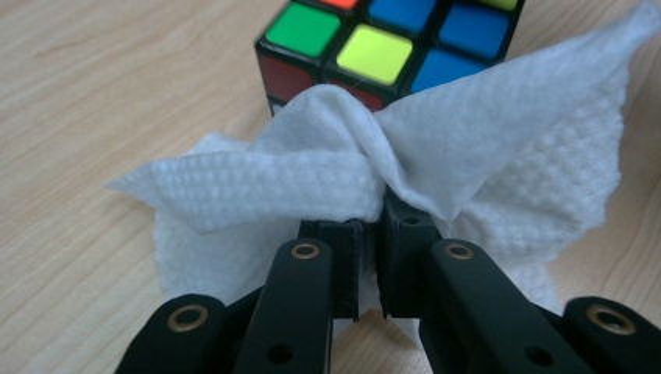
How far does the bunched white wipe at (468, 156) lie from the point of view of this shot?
Around 2.5 inches.
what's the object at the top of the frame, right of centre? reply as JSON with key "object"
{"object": "Rubik's-style puzzle cube"}
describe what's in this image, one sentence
A black two-fingered gripper pinches a textured white wipe over a light wood-grain surface, with a colourful puzzle cube just behind it.
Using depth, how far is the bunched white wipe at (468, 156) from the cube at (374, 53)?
Around 1.8 inches.
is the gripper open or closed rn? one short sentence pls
The gripper is closed.
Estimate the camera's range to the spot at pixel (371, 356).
Around 4.1 inches.
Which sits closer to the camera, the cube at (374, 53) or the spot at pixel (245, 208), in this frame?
The spot at pixel (245, 208).
